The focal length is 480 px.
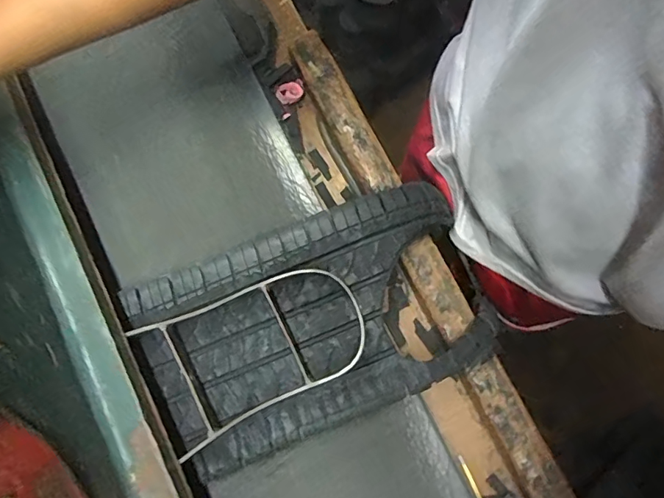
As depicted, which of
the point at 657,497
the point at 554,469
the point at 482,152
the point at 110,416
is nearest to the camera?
the point at 110,416

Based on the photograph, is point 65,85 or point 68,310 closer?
point 68,310

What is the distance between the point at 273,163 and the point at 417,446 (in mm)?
285

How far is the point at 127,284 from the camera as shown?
16.94 inches

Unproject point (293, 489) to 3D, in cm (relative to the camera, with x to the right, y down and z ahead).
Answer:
(-3.3, 20.5, 41.2)

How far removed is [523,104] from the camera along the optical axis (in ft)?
1.050

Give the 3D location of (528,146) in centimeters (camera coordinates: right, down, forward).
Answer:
(13.9, -7.3, 33.9)

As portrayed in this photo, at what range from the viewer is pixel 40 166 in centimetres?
39.4

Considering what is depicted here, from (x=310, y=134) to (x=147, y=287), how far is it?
0.771 feet

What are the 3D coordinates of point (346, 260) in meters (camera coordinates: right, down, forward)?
(0.013, 0.010, 0.430)

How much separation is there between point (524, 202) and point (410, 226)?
10.4 centimetres

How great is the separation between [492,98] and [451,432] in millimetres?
311

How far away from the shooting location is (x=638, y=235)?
0.312 meters

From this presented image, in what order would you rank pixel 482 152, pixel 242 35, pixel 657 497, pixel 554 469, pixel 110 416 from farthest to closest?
1. pixel 657 497
2. pixel 242 35
3. pixel 554 469
4. pixel 482 152
5. pixel 110 416

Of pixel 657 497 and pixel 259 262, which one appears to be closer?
pixel 259 262

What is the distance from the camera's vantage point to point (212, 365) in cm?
41.5

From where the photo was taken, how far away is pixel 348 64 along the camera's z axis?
4.334ft

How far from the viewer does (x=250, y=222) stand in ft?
1.488

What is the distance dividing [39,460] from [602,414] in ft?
4.867

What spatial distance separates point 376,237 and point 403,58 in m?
1.137

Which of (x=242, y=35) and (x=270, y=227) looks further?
(x=242, y=35)

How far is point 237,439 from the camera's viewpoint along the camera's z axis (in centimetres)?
40.7

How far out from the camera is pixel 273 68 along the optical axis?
539 millimetres
